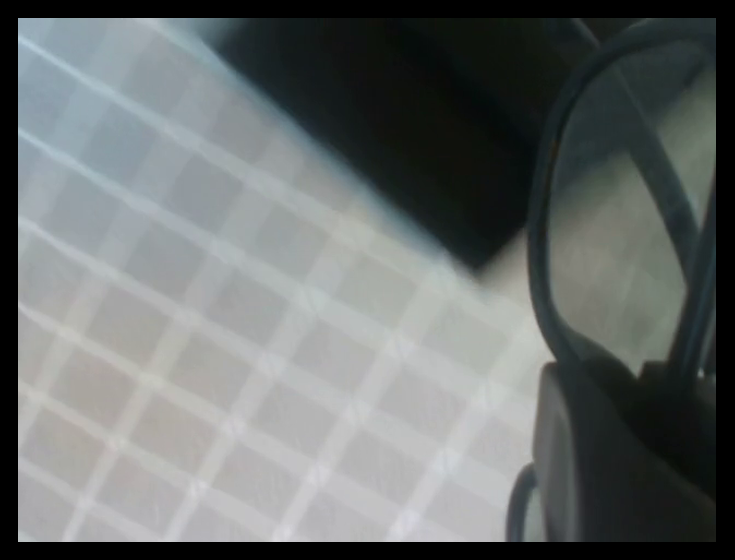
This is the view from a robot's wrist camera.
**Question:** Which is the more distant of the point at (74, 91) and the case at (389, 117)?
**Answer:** The point at (74, 91).

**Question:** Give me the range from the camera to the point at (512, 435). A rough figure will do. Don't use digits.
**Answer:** Thirty centimetres.

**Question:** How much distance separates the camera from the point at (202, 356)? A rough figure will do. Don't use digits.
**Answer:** Thirty-two centimetres.

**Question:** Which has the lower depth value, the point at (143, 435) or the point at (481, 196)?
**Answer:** The point at (481, 196).

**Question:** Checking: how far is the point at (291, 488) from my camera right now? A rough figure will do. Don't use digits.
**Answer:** Thirty-two centimetres.

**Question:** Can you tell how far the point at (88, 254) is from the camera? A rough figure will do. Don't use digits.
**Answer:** Thirty-three centimetres.

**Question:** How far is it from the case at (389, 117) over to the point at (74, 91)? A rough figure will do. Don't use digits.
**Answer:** Sixteen centimetres.

